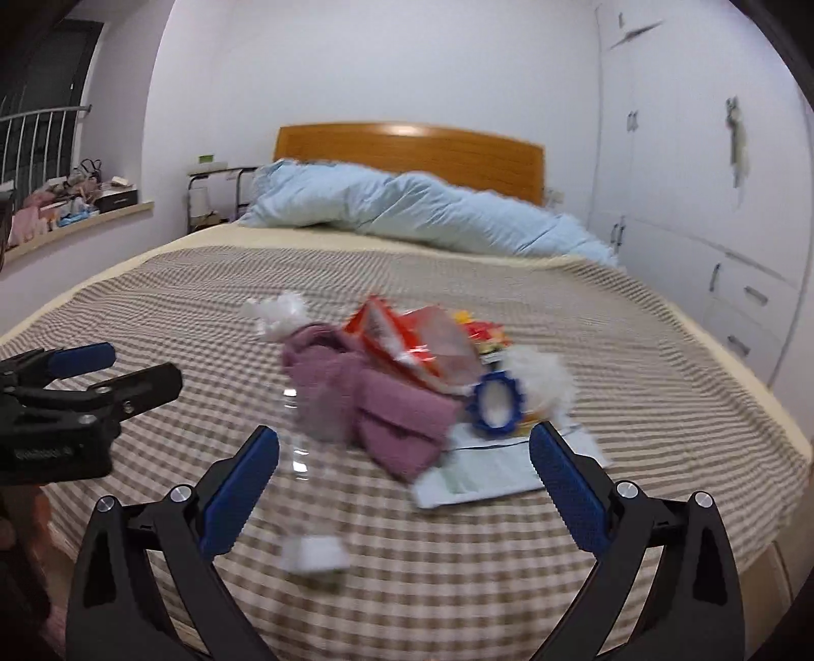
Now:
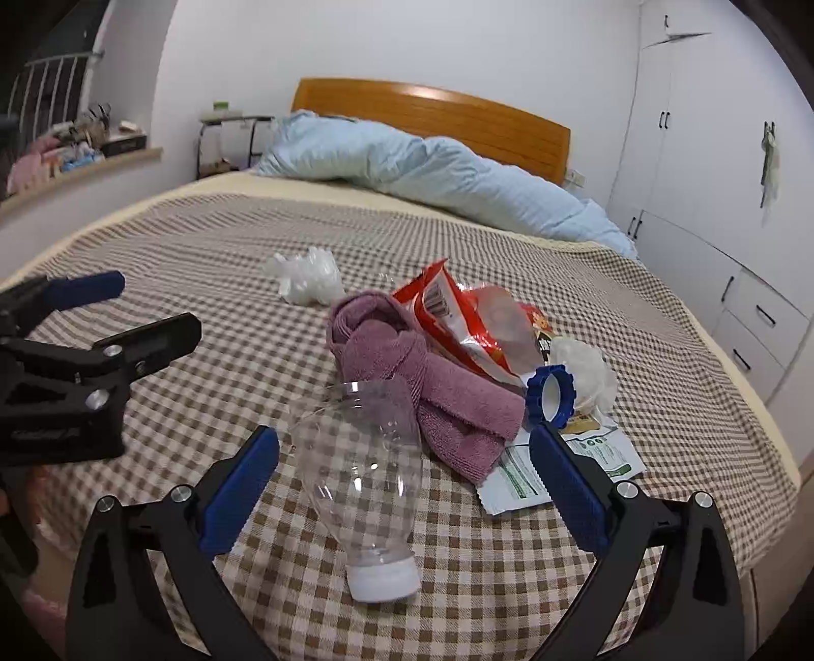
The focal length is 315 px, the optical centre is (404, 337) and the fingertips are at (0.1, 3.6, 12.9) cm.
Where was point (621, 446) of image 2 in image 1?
[585, 445]
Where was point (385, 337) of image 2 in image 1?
[324, 358]
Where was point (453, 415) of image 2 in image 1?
[385, 421]
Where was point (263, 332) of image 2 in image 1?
[239, 366]
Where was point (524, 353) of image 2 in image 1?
[468, 364]
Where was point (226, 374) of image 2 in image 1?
[206, 400]
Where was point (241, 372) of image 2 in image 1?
[219, 398]
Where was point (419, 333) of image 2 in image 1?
[358, 354]
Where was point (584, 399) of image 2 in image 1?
[538, 402]
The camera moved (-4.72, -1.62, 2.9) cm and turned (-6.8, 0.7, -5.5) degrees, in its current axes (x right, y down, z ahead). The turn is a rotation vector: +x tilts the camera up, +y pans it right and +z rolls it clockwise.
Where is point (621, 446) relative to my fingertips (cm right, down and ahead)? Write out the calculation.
Same point in image 1: (585, 445)
Lens distortion: too large to triangulate
Estimated depth ≈ 21.1 cm
Right of the camera ≈ 18.6 cm
Down from the camera ≈ 9.5 cm
From the fingertips = (right, down, depth) − fingertips = (18.6, 9.5, 21.1) − (0.1, 3.6, 12.9) = (18.5, 5.9, 8.2) cm
Between the fingers? no
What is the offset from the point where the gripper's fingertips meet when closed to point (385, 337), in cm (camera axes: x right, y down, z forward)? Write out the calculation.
Same point in image 1: (324, 358)
Lens distortion: small
Without the rotation = (324, 358) rotated by (6.8, -0.7, 5.5) degrees = (320, 313)
Disparity in x = 320 − 385 = -65 px
Pixels from centre = 320 − 404 = -84 px
Depth = (focal length × move right − pixels from centre × move ahead) / disparity = (315 × (-4.72) − (-84) × 2.9) / (-65) = (-1486.8 − (-243.6)) / (-65) = -1243.2 / (-65) = 19.1 cm
Right of the camera = (x − centre x) × depth / focal length = (385 − 404) × 19.1 / 315 = -1.2 cm
Down from the camera = (y − centre y) × depth / focal length = (337 − 337) × 19.1 / 315 = 0.0 cm
From the fingertips = (right, down, depth) − fingertips = (-1.2, 0.0, 19.1) − (0.1, 3.6, 12.9) = (-1.3, -3.6, 6.2) cm
Between the fingers? no
